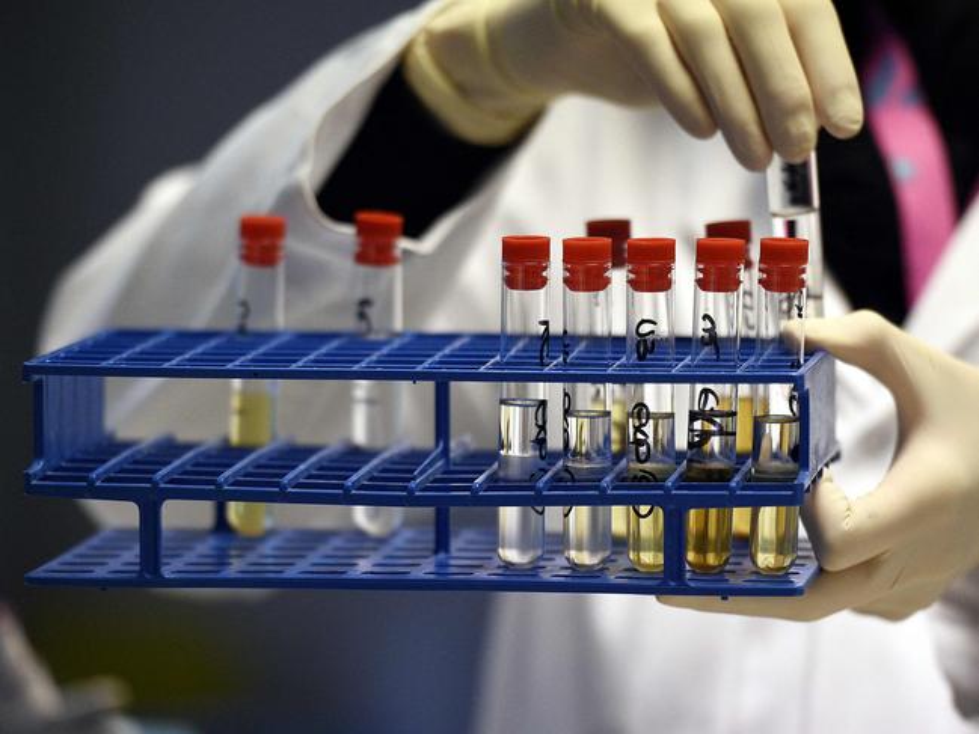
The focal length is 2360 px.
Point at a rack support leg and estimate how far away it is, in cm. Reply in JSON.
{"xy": [445, 454], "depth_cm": 81.7}
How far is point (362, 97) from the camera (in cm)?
95.4
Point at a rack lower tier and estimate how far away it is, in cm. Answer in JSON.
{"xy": [389, 564], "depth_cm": 79.5}
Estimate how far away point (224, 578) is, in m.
0.77
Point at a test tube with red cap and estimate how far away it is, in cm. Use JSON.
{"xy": [777, 401], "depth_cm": 79.5}
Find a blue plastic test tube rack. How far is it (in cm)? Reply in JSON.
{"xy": [374, 475], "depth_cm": 78.8}
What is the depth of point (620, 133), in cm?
112.1
